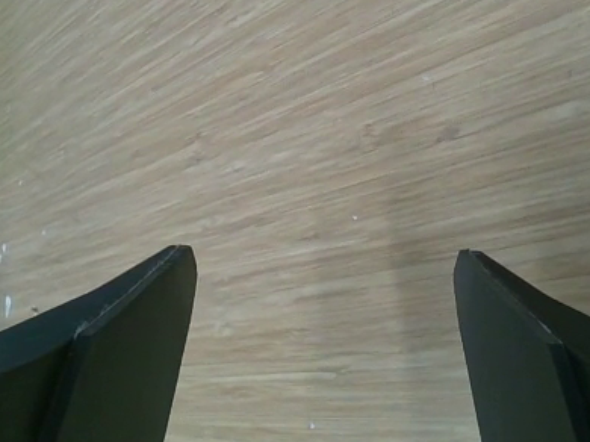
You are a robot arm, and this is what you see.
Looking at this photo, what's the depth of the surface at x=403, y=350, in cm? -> 20.8 cm
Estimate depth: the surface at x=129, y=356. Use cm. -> 10.7 cm
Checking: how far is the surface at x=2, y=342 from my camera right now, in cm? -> 8.9 cm
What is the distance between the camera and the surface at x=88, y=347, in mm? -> 90 mm
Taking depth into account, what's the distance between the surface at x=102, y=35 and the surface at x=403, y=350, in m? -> 0.289 m
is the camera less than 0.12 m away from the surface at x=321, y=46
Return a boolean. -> False
